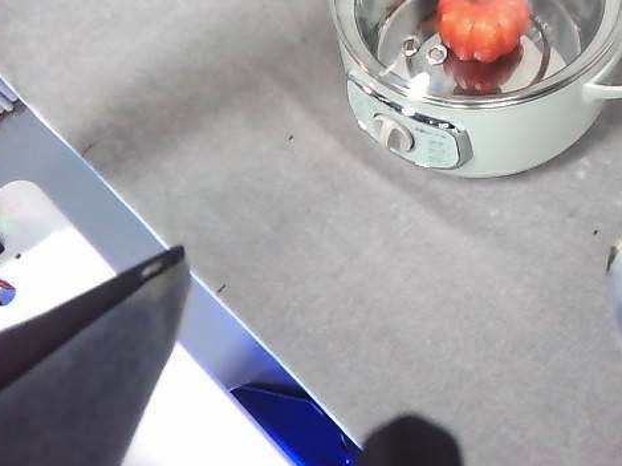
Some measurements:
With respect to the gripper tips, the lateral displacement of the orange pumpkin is three inches right.
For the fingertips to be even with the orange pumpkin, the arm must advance fifteen inches.
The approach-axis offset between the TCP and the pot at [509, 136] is thirteen inches.
